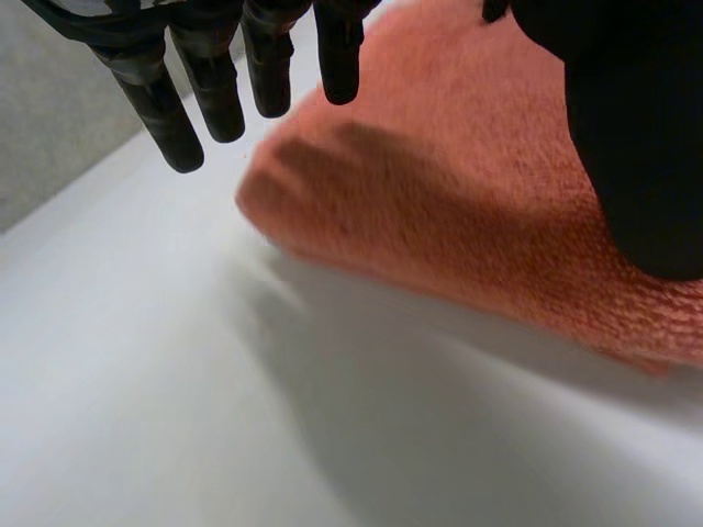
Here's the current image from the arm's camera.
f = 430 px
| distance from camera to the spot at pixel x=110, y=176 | 504 mm |
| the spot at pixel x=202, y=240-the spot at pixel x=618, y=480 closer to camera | the spot at pixel x=618, y=480 |
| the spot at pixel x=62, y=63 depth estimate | 524 mm |
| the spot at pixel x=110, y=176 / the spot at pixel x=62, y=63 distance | 162 mm |
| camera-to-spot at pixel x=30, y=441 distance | 219 mm |
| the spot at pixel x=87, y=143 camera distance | 569 mm |
